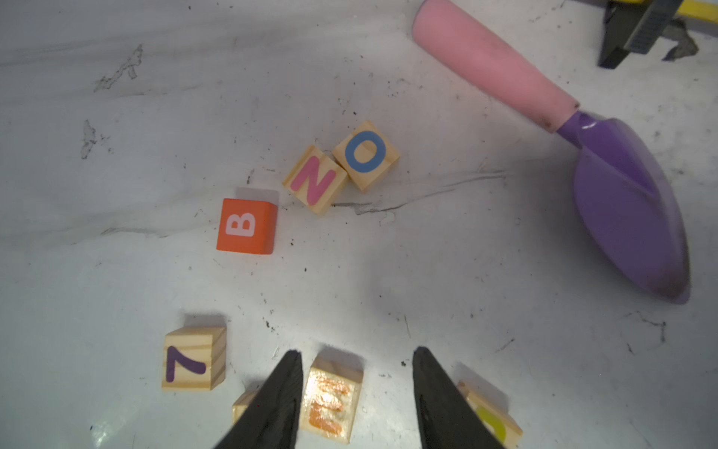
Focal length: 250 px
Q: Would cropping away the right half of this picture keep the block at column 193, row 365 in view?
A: yes
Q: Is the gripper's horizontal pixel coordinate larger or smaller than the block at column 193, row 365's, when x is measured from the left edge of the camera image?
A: larger
